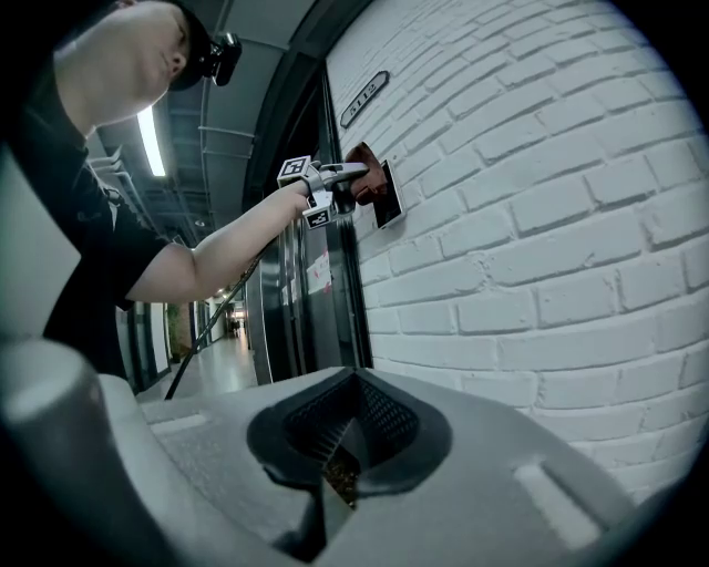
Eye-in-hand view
From the lens, the cloth at column 370, row 179 is about 324 mm away.
Along the camera's viewing axis, the surface at column 386, row 306 is 387 mm out.
Of the surface at column 208, row 197 and the surface at column 404, row 218, the camera is farther from the surface at column 208, row 197.
From the camera's viewpoint, the farther of the surface at column 328, row 347 and the surface at column 500, row 315 is the surface at column 328, row 347.
